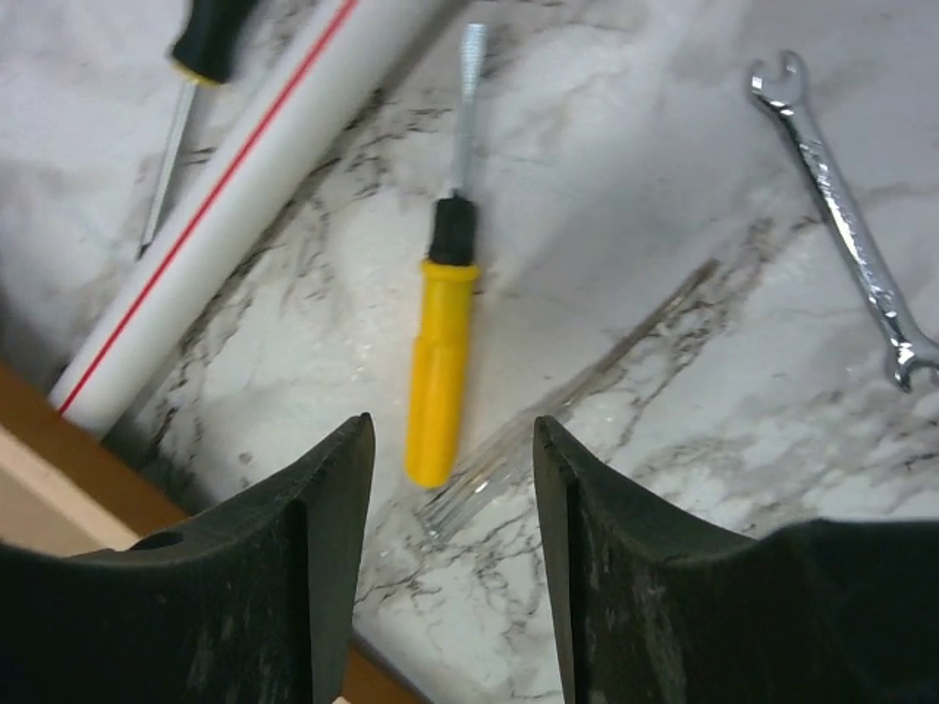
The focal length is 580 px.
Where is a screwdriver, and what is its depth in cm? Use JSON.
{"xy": [451, 272], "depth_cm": 17.6}
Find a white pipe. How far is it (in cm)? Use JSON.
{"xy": [354, 40], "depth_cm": 15.3}
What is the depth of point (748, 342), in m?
0.181
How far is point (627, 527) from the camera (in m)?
0.077
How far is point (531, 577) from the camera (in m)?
0.224
